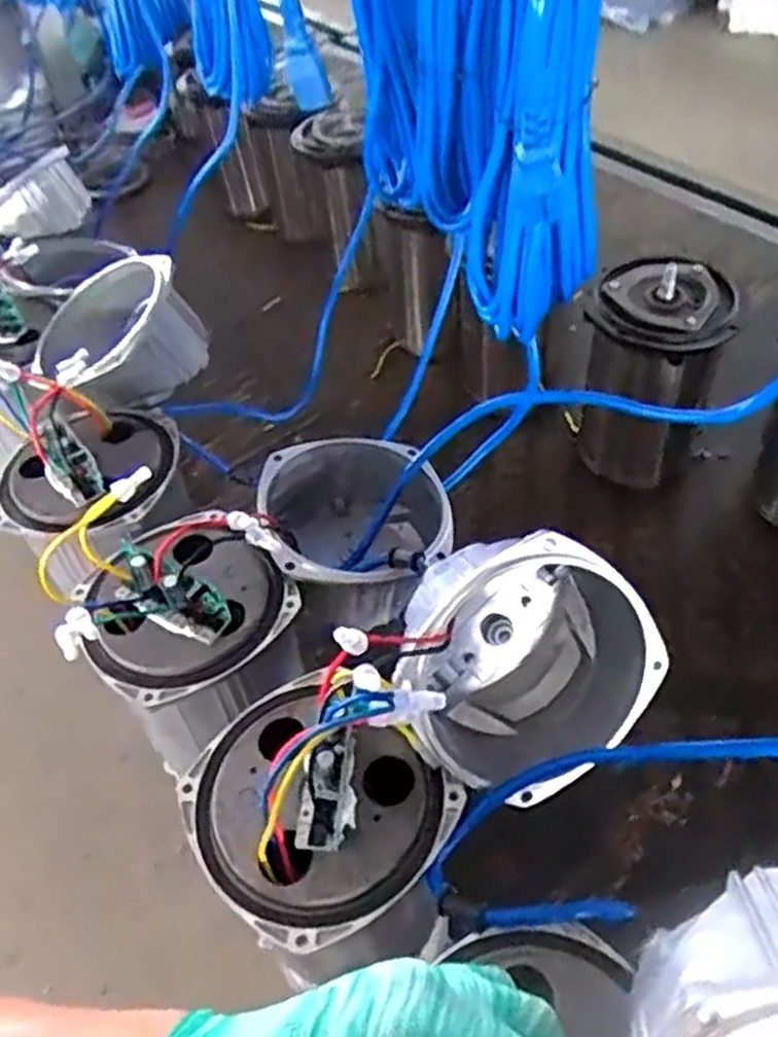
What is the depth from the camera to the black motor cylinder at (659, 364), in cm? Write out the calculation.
Edges: (685, 258), (600, 477)
Real span parallel to the image plane: about 23.6 cm
Span in pixels = sqrt((685 - 600)^2 + (477 - 258)^2) = 235 px
Focal length: about 790 px
Distance = focal length * real span / span in pixels = 790 * 23.6 / 235 = 79.3 cm
